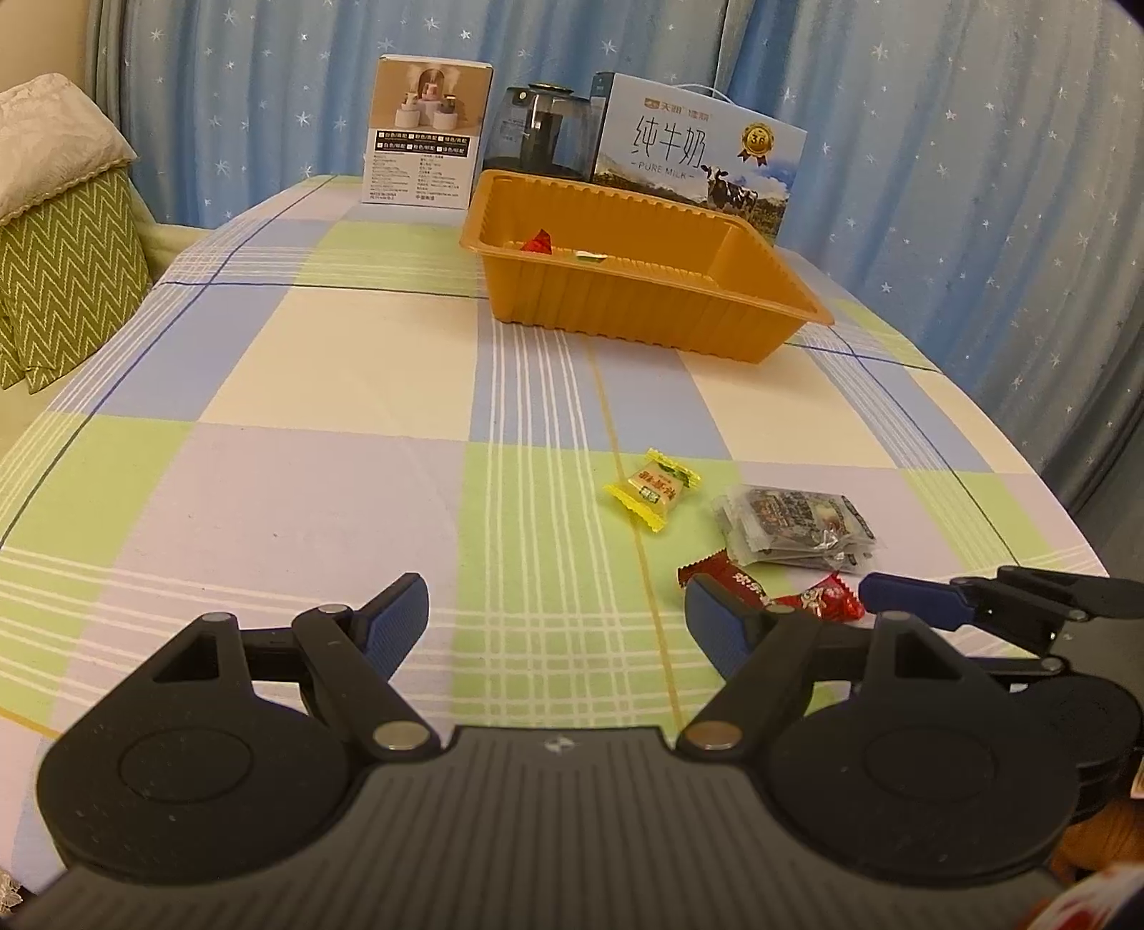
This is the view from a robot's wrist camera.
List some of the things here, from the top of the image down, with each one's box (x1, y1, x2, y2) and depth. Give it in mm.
blue star curtain: [122, 0, 724, 227]; 831 mm
white brown product box: [362, 55, 493, 209]; 516 mm
white brown product box: [591, 72, 806, 242]; 575 mm
glass kettle: [483, 83, 595, 180]; 558 mm
orange plastic basket: [460, 170, 834, 363]; 489 mm
yellow wrapped candy: [604, 449, 701, 532]; 244 mm
clear plastic snack packet: [727, 486, 876, 555]; 229 mm
clear plastic snack packet: [712, 496, 872, 572]; 232 mm
red candy: [678, 549, 770, 608]; 213 mm
red candy: [771, 572, 865, 622]; 202 mm

